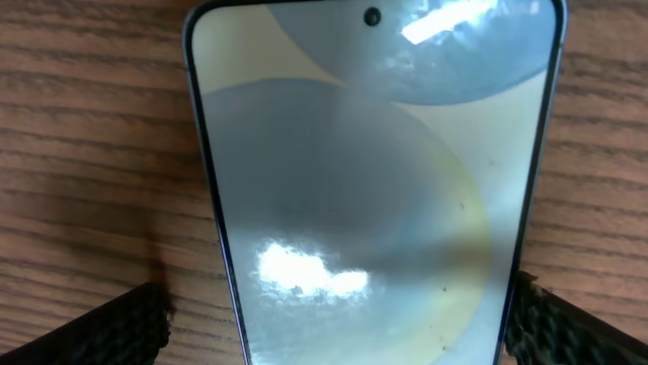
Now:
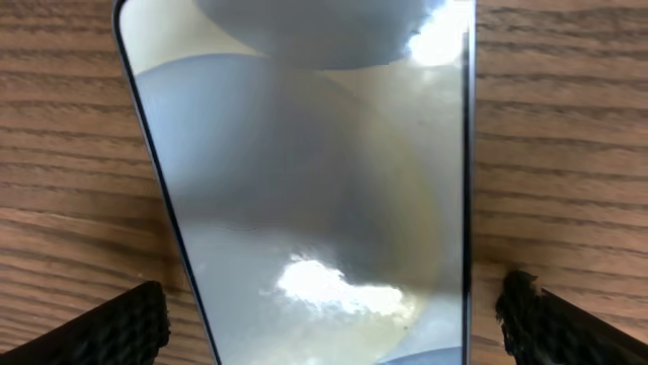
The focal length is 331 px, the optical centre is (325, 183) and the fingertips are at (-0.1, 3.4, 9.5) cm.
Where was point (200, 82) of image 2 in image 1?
[272, 106]
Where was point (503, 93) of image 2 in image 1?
[562, 133]
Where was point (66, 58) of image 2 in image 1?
[115, 65]
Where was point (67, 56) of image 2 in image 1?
[117, 63]
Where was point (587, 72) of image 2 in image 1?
[640, 118]
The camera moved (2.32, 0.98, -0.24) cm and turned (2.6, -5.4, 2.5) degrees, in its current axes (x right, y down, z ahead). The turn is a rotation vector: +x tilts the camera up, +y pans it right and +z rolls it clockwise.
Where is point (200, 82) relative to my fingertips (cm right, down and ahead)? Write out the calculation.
Same point in image 1: (272, 106)
Lens distortion: small
With the camera's turn undone = (272, 106) rotated by (-2.6, 5.4, -2.5) degrees = (301, 124)
Parallax in x = 301 - 200 = 101 px
Pixels from centre = 301 - 325 = -24 px
Depth = (focal length * move right - pixels from centre * move ahead) / parallax = (331 * 2.32 - (-24) * (-0.24)) / 101 = (767.92 - 5.76) / 101 = 762.16 / 101 = 7.5 cm
Right of the camera = (x - centre x) * depth / focal length = (200 - 325) * 7.5 / 331 = -2.8 cm
Down from the camera = (y - centre y) * depth / focal length = (82 - 183) * 7.5 / 331 = -2.3 cm
From the fingertips = (right, down, depth) - fingertips = (-2.8, -2.3, 7.5) - (-0.1, 3.4, 9.5) = (-2.7, -5.7, -2.0) cm
Between the fingers? no
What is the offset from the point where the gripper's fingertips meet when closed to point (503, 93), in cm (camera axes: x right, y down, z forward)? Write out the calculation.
Same point in image 1: (562, 133)
Lens distortion: small
With the camera's turn undone = (562, 133) rotated by (-2.6, 5.4, -2.5) degrees = (609, 133)
Parallax in x = 609 - 503 = 106 px
Pixels from centre = 609 - 325 = 284 px
Depth = (focal length * move right - pixels from centre * move ahead) / parallax = (331 * 2.32 - 284 * (-0.24)) / 106 = (767.92 - (-68.16)) / 106 = 836.08 / 106 = 7.9 cm
Right of the camera = (x - centre x) * depth / focal length = (503 - 325) * 7.9 / 331 = 4.2 cm
Down from the camera = (y - centre y) * depth / focal length = (93 - 183) * 7.9 / 331 = -2.1 cm
From the fingertips = (right, down, depth) - fingertips = (4.2, -2.1, 7.9) - (-0.1, 3.4, 9.5) = (4.3, -5.5, -1.6) cm
Between the fingers? no
